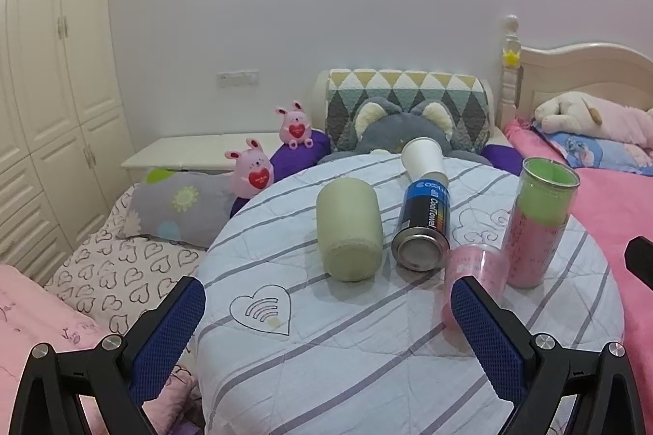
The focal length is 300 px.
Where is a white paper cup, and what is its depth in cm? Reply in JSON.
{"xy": [422, 155], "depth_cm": 44.6}
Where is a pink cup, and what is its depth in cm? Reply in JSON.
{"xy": [484, 262], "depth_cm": 24.0}
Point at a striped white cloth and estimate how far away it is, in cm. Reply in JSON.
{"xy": [336, 390], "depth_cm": 19.9}
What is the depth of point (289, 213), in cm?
42.4
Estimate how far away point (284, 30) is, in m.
1.21
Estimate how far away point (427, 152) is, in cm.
44.7
